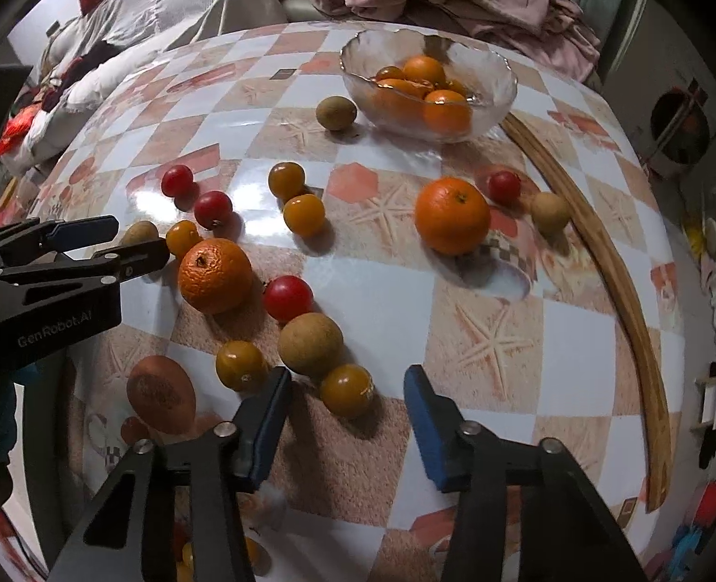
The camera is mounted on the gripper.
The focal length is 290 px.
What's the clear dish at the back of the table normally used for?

Holding or serving food

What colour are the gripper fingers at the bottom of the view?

Black

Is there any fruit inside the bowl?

Yes, the bowl has fruit in it.

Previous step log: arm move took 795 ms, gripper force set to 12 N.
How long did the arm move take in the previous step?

The arm move took 795 ms.

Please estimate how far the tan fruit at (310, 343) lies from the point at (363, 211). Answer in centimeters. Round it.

As the crow flies, the tan fruit at (310, 343) to the point at (363, 211) is 8 centimetres.

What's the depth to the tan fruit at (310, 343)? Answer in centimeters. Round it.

In camera coordinates, the tan fruit at (310, 343) has a depth of 11 centimetres.

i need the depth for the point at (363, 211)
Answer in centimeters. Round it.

The z-distance from the camera to the point at (363, 211) is 16 centimetres.

